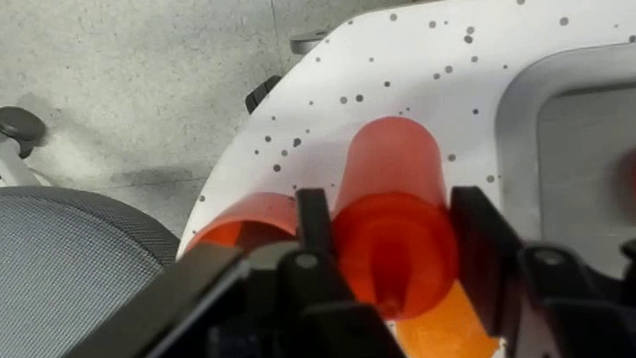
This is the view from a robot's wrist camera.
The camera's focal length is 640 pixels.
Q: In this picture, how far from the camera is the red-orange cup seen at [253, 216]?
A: 24.0 cm
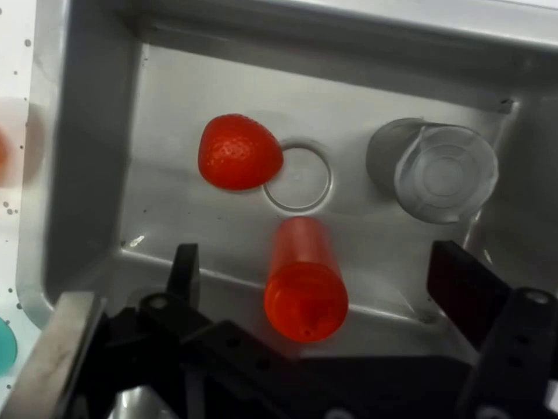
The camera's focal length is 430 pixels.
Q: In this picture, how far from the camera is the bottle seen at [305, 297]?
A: 16.8 cm
